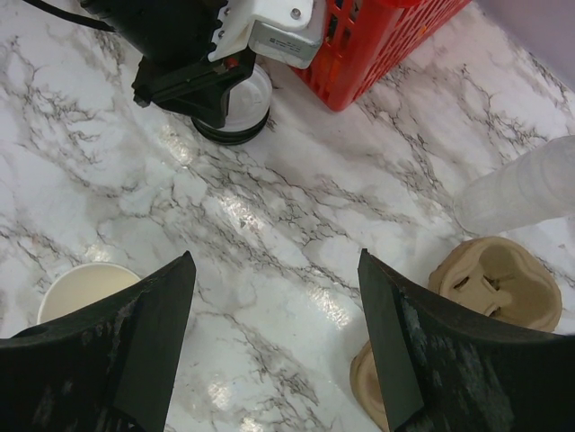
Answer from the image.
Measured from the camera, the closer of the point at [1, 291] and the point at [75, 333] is the point at [75, 333].
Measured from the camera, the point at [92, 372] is 7 cm away.
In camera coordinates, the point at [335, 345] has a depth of 38 cm.
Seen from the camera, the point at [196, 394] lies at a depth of 37 cm.
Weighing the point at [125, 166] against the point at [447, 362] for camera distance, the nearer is the point at [447, 362].
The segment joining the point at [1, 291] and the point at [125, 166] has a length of 19 cm.
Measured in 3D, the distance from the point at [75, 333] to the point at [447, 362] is 8 cm.
